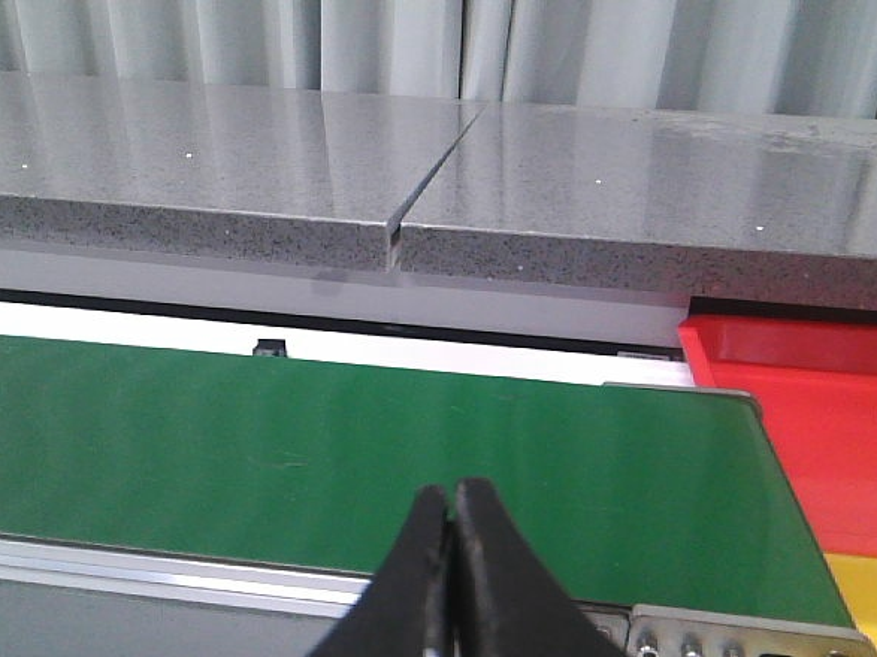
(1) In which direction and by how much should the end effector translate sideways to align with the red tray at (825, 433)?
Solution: 9.4 in right
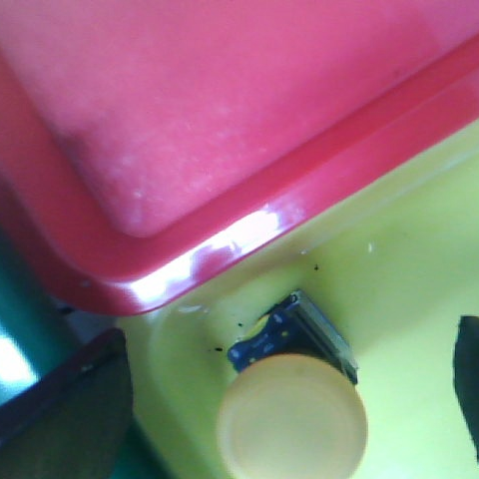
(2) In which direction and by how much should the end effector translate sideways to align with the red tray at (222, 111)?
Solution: 1.0 in left
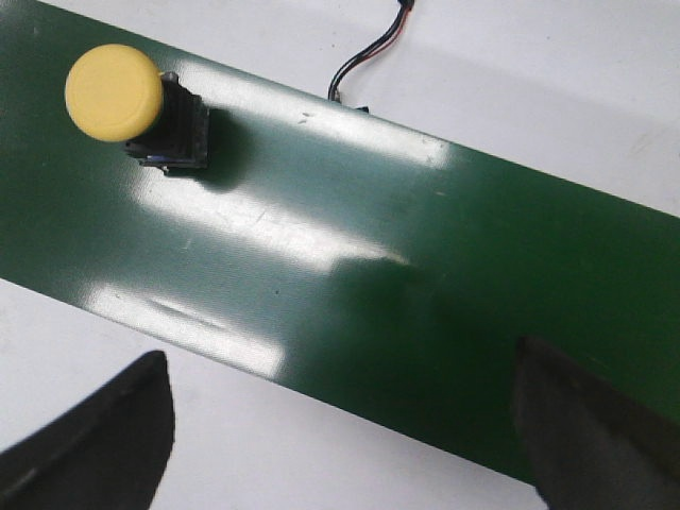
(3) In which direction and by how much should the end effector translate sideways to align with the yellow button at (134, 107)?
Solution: 3.1 in left
